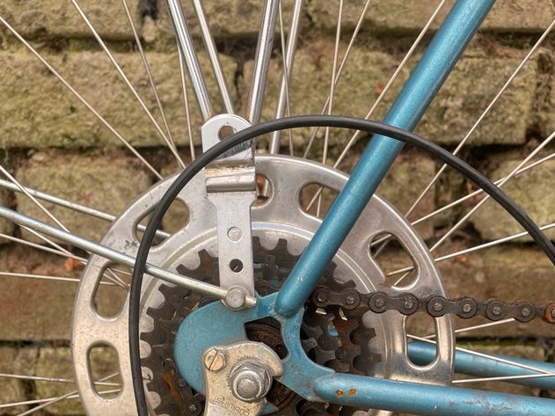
**Question:** How long do you think the weathered brick seen at x=441, y=111 is, in inches? Tell me briefly.
**Answer:** Maybe 7.0 in.

**Question:** real length of the metal bracket, in inches? Tell me briefly.
**Answer:** I make the metal bracket about 3.5 in.

**Question:** Which sits in front relative to the camera, the weathered brick seen at x=441, y=111 or the metal bracket? Tell me briefly.
**Answer:** The metal bracket is closer to the camera.

